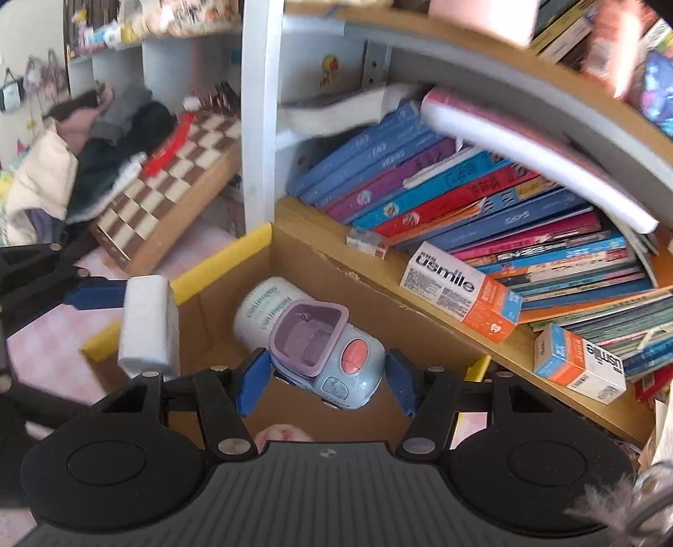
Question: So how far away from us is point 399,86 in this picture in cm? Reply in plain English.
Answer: 28.2 cm.

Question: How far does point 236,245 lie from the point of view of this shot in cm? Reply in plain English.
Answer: The depth is 27.6 cm.

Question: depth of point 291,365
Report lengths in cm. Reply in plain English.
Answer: That's 12.3 cm.

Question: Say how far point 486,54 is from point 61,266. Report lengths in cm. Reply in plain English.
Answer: The distance is about 31.9 cm.

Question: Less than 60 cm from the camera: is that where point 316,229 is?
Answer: yes

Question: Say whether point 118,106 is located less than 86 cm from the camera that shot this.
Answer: yes

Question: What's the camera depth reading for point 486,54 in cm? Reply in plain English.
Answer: Close to 17.1 cm.

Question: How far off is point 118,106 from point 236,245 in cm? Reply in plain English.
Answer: My estimate is 41.0 cm.

